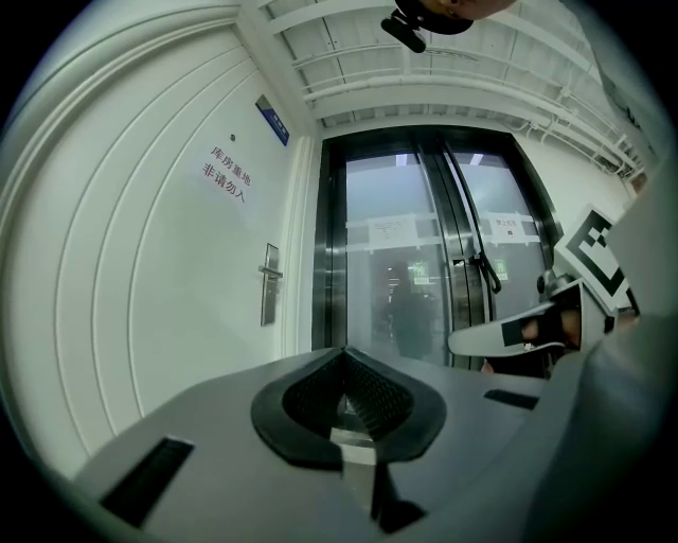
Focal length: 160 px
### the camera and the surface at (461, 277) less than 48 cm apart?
No

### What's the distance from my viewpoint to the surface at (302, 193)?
83.5 cm

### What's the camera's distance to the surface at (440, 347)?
80.2 cm

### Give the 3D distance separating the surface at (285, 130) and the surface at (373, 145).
87.1 cm

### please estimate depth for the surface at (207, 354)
33.5 cm

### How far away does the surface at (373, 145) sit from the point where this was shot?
122.5 cm

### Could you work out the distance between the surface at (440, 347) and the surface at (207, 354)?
108.2 cm

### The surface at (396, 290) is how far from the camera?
94.7 cm

